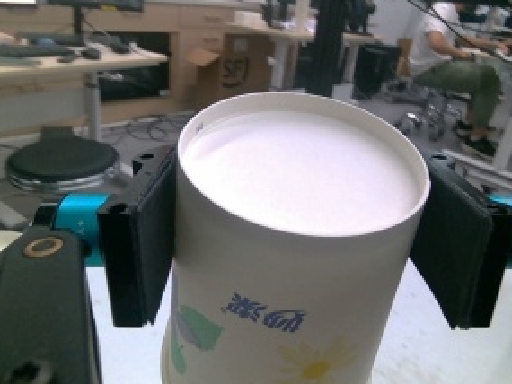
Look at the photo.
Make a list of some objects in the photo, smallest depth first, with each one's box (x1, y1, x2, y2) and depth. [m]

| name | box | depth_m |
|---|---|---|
| black round stool | [5, 136, 120, 192] | 1.129 |
| black computer mouse | [79, 47, 101, 59] | 1.476 |
| cardboard box | [187, 34, 273, 109] | 2.720 |
| office chair | [383, 39, 469, 142] | 3.669 |

